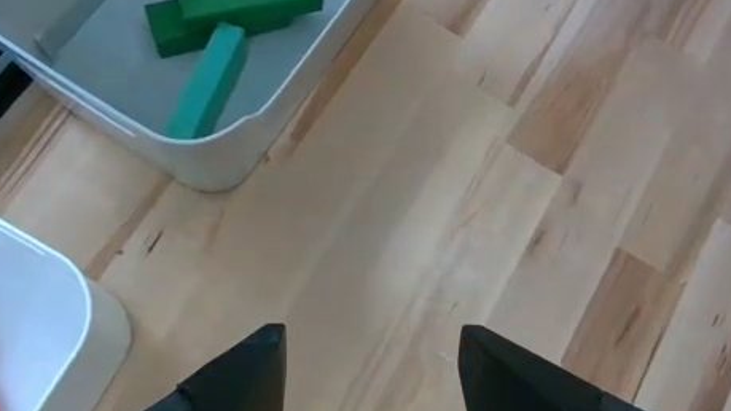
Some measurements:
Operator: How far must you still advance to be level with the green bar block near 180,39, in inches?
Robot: 8.0
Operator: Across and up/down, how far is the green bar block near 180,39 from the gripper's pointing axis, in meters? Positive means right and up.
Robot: [-0.093, 0.073]
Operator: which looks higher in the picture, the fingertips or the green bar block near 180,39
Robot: the green bar block near 180,39
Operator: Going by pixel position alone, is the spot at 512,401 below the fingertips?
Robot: yes
